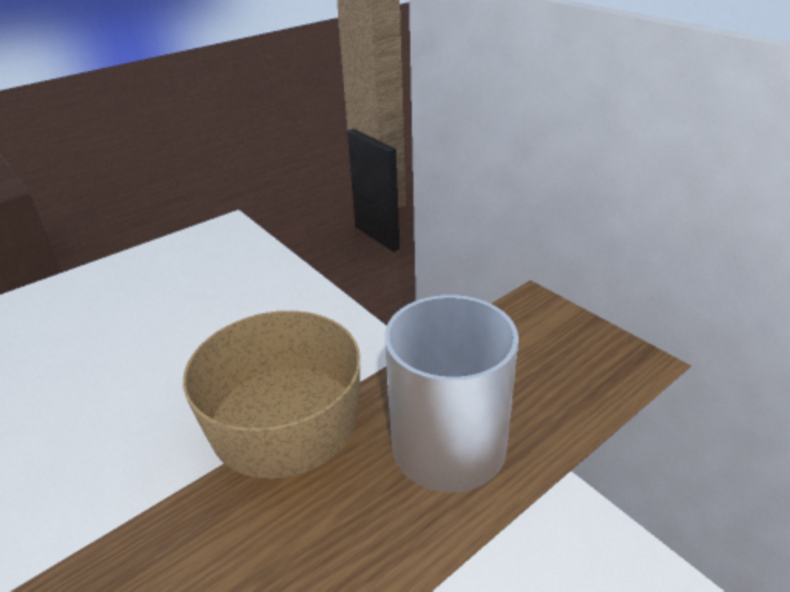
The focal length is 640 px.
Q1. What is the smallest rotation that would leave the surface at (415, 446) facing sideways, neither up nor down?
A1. 0°

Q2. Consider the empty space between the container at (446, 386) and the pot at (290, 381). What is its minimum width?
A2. 30 millimeters

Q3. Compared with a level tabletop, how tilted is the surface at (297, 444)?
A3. 83°

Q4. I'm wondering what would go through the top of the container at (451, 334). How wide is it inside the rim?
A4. 97 millimeters

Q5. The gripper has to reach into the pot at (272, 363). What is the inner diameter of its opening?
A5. 153 millimeters

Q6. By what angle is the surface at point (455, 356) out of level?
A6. 90°

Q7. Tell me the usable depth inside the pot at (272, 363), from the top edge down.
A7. 68 millimeters

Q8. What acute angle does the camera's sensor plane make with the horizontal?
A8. 54°

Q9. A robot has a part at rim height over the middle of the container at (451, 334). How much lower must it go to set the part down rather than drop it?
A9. 126 millimeters

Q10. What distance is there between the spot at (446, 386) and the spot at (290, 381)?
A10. 237 millimeters

